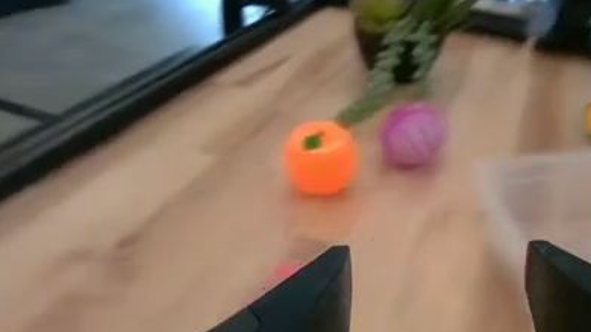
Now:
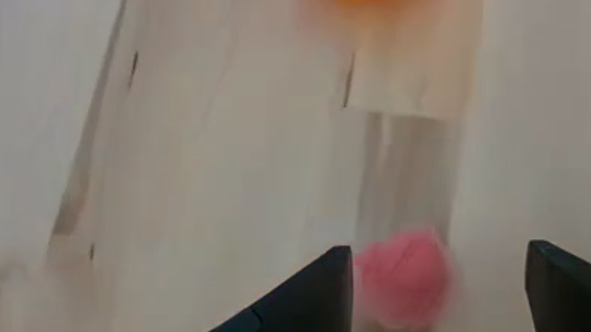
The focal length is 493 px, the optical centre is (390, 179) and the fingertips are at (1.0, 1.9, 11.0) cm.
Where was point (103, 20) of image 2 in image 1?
[185, 179]
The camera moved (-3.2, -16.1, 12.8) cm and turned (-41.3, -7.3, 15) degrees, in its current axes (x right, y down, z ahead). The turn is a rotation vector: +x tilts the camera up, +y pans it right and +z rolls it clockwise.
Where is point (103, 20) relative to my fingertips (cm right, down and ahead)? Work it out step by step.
Same point in image 1: (185, 179)
Lens distortion: small
With the camera's turn undone = (185, 179) rotated by (41.3, 7.3, -15) degrees = (168, -169)
Shift in y = -169 - 20 = -189 px
Pixels from centre = -169 - 179 = -348 px
Depth = (focal length * move down - pixels from centre * move ahead) / shift = (493 * (-16.1) - (-348) * 12.8) / (-189) = (-7937.3 - (-4454.4)) / (-189) = -3482.9 / (-189) = 18.4 cm
Right of the camera = (x - centre x) * depth / focal length = (103 - 390) * 18.4 / 493 = -10.7 cm
Down from the camera = (y - centre y) * depth / focal length = (20 - 179) * 18.4 / 493 = -5.9 cm
Offset = (right, down, depth) - fingertips = (-10.7, -5.9, 18.4) - (1.0, 1.9, 11.0) = (-11.7, -7.8, 7.4) cm
If I closed now, would that point be between the fingertips? no
